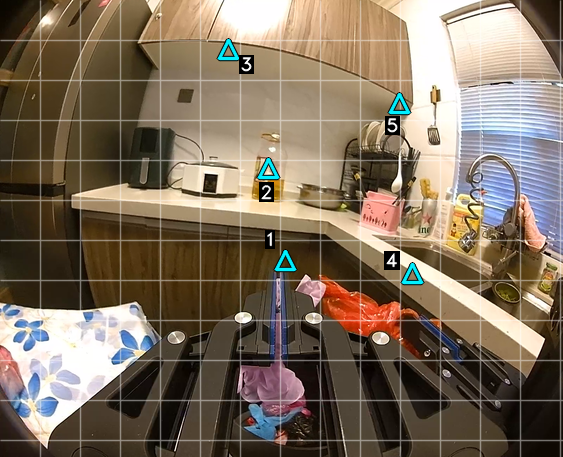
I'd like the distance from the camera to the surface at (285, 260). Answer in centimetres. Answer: about 77.2 centimetres
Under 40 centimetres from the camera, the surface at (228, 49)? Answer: no
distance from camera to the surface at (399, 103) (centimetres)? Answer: about 100.5 centimetres
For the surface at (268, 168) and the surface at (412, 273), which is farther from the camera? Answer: the surface at (268, 168)
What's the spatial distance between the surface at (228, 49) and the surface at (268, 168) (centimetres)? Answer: about 65.2 centimetres
